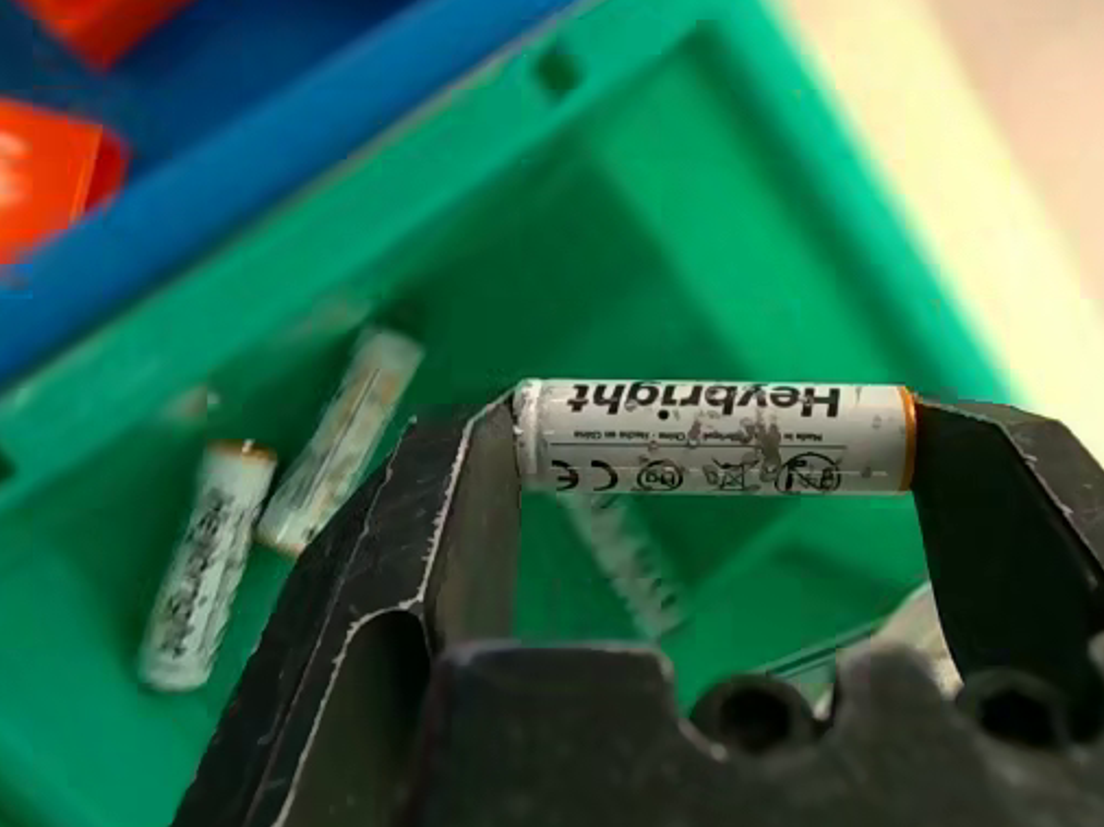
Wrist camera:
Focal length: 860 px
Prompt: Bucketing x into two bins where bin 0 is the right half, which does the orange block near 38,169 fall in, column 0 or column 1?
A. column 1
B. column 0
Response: A

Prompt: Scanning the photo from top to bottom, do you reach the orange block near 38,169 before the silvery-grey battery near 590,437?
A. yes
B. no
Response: A

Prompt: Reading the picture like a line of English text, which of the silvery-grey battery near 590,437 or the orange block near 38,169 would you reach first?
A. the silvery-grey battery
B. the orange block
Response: B

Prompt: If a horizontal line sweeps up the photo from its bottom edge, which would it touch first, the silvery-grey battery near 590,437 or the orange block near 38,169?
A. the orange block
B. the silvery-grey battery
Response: B

